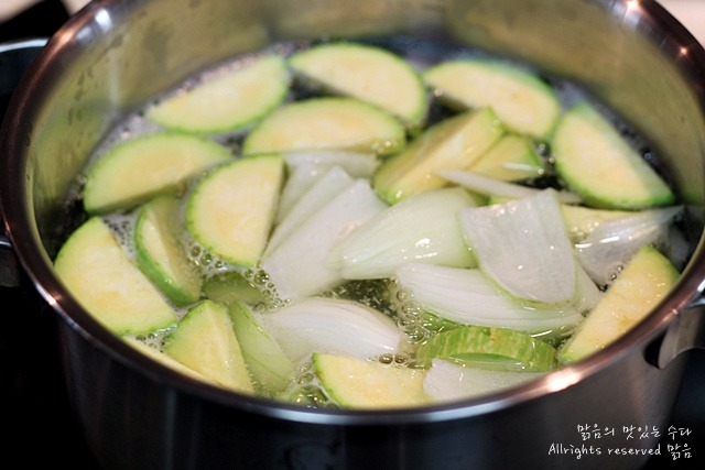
**Question:** Please, the length of the sliced onion at pixel (477, 301)? Report lengths in cm.
**Answer:** 5.9 centimetres.

**Question:** Which has the larger distance to the camera, the sliced onion at pixel (477, 301) or the zucchini slice at pixel (327, 128)?
**Answer:** The zucchini slice.

**Question:** What's the physical length of the zucchini slice at pixel (327, 128)? Report lengths in cm.
**Answer:** 5.7 centimetres.

